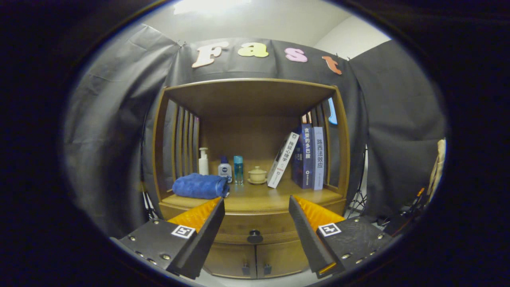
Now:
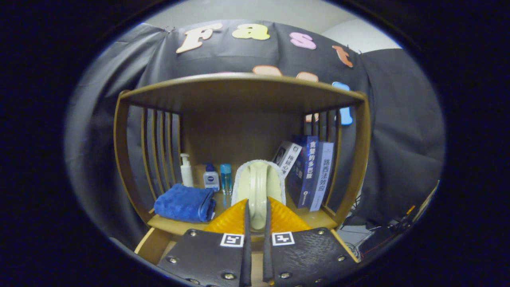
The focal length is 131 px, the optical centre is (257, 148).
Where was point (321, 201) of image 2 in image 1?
[323, 178]
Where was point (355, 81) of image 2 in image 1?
[345, 87]
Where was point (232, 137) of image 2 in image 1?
[242, 136]
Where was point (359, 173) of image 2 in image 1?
[345, 142]
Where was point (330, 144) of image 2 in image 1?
[320, 128]
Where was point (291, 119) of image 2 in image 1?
[290, 120]
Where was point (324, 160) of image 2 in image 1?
[317, 140]
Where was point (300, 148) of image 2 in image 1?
[298, 135]
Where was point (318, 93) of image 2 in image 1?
[302, 90]
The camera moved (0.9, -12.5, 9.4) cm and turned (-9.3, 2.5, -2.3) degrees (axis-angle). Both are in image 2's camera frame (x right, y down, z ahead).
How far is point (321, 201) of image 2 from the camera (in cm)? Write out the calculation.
In image 1: (323, 178)
Lens distortion: too large to triangulate
Estimated depth ≈ 33.6 cm
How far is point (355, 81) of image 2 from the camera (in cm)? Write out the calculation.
In image 1: (345, 87)
Lens distortion: too large to triangulate
Estimated depth ≈ 60.0 cm
